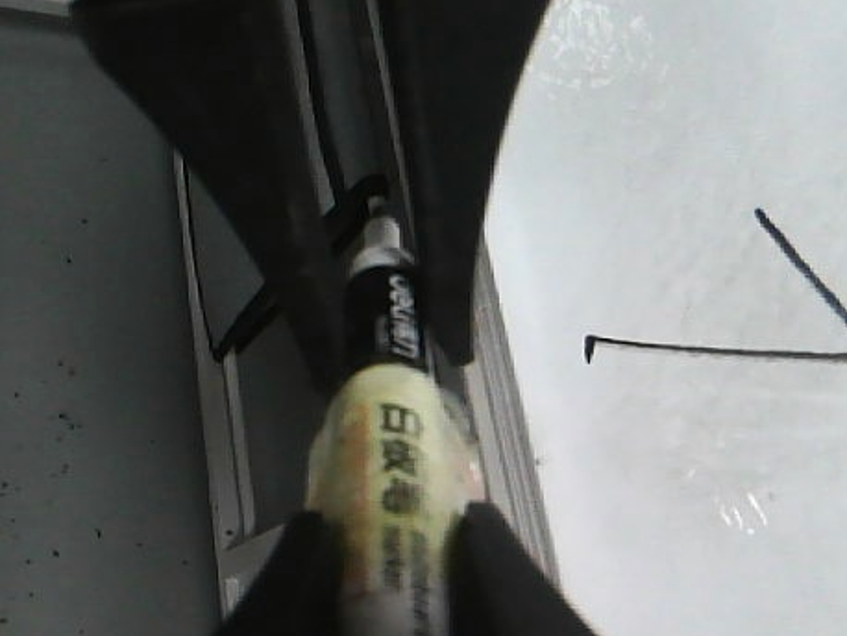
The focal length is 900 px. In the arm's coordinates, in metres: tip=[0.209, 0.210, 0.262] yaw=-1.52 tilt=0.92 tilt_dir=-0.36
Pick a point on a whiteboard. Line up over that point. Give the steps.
Whiteboard: pixel (744, 111)
Where the gripper would land: (397, 577)
Error right in the picture: about 0.167 m
Error up in the picture: about 0.175 m
Picture right, in the arm's axes = (cos(yaw), sin(yaw)) = (cos(-1.52), sin(-1.52)) = (0.051, -0.999)
Picture up, in the arm's axes = (-sin(yaw), cos(yaw)) = (0.999, 0.051)
Move = error right * picture right + error up * picture up = 0.167 * (0.051, -0.999) + 0.175 * (0.999, 0.051) = (0.183, -0.158) m
New position = tip + move = (0.209, 0.210) + (0.183, -0.158) = (0.392, 0.052) m
Distance to move = sqrt(0.183^2 + (-0.158)^2) = 0.242 m
Already lined up (within 0.02 m)? 0.242 >= 0.02, so no
